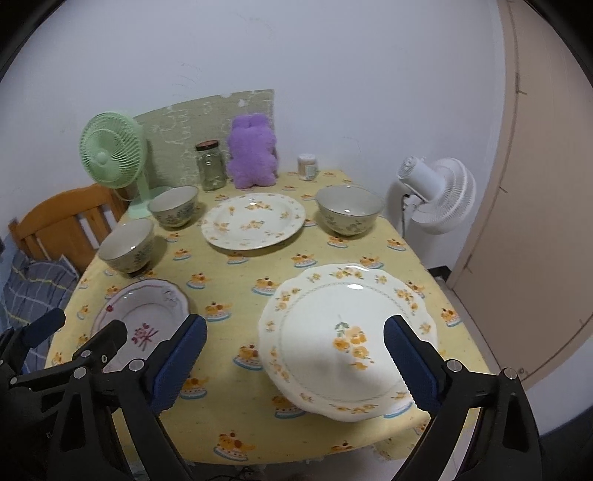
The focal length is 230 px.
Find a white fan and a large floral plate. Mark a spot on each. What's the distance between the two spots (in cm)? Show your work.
White fan: pixel (443, 186), depth: about 60.4 cm
Large floral plate: pixel (250, 221), depth: about 47.3 cm
Gap across the image: about 59.7 cm
Depth gap = 60.4 - 47.3 = 13.1 cm
Straight-line distance = sqrt(gap across the image^2 + depth gap^2) = sqrt(59.7^2 + 13.1^2) = 61.1 cm
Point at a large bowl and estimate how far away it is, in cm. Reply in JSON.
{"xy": [171, 216], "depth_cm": 42.0}
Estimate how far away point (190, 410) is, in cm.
19.1
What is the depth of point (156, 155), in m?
0.59
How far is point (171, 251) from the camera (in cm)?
41.1
